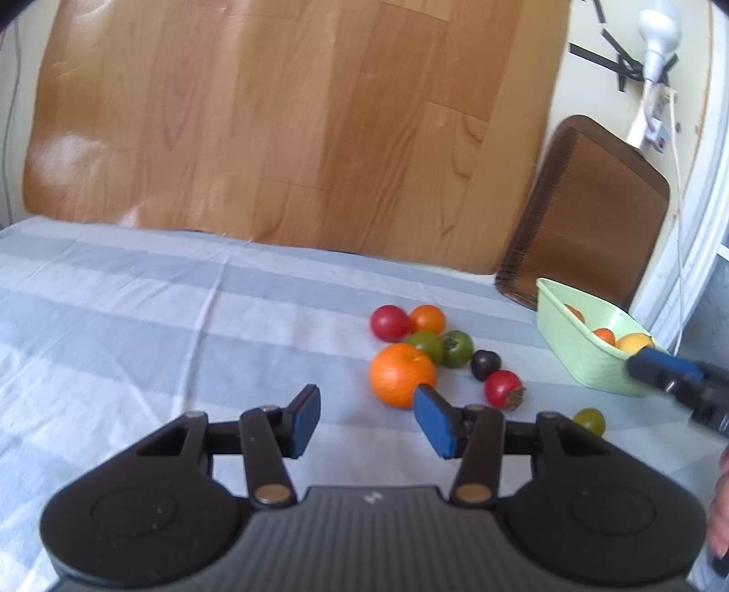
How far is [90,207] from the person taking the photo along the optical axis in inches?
12.69

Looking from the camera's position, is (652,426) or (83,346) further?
(652,426)

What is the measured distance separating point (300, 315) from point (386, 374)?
0.103 m

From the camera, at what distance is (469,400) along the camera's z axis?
224mm

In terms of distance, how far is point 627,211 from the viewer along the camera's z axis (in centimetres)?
45.4

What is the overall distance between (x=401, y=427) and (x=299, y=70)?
0.387 m

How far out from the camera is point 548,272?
0.499 m

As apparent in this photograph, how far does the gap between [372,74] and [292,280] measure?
26.5 centimetres

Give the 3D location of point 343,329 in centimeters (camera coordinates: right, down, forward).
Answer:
(-2.3, 1.3, 26.3)

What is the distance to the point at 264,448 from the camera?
0.076 metres

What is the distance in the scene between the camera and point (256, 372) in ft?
0.640

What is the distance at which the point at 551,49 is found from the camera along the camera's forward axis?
31.9 centimetres

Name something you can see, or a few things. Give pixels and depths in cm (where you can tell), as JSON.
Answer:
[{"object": "white cable", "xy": [679, 191]}, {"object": "lone green fruit", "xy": [589, 420]}, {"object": "dark plum", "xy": [485, 364], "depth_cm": 23.8}, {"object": "red tomato", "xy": [390, 322], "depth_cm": 25.4}, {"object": "wooden panel", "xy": [283, 123], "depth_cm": 34.9}]

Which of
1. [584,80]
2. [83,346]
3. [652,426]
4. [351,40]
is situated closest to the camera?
[83,346]

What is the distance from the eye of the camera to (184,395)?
161 mm

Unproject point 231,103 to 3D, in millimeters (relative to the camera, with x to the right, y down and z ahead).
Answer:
(-168, -250, 324)

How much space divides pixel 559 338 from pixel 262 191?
38.3cm

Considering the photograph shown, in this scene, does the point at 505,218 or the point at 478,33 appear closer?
the point at 478,33
